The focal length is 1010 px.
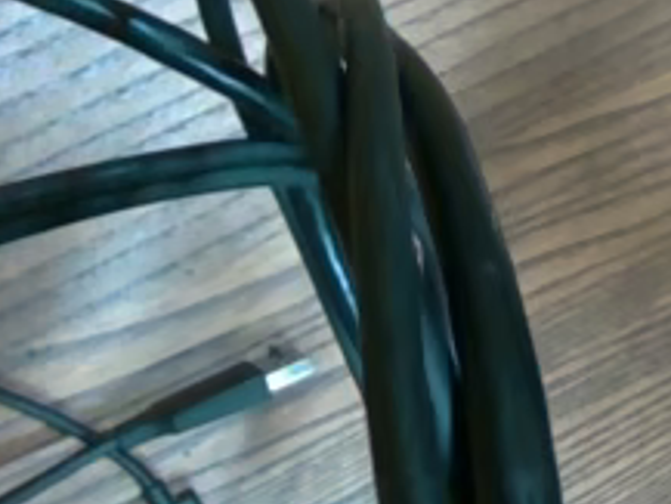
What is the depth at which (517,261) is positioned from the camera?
0.30 metres

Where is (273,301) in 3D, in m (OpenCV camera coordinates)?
(-0.015, 0.013, 0.276)

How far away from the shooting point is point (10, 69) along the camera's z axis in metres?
0.26

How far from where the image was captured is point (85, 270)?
0.26 metres

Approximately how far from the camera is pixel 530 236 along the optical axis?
299mm

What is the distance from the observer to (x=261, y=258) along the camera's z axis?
275 millimetres

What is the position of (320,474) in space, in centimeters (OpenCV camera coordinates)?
(-0.3, 6.1, 28.1)

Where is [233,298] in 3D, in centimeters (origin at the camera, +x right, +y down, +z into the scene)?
(-2.5, 1.2, 27.3)

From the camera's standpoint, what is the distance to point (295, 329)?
278mm

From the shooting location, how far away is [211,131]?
0.27m

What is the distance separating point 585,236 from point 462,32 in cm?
7.3

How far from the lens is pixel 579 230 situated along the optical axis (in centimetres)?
30.4

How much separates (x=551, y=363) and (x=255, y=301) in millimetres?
93

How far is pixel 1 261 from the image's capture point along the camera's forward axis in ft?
0.84
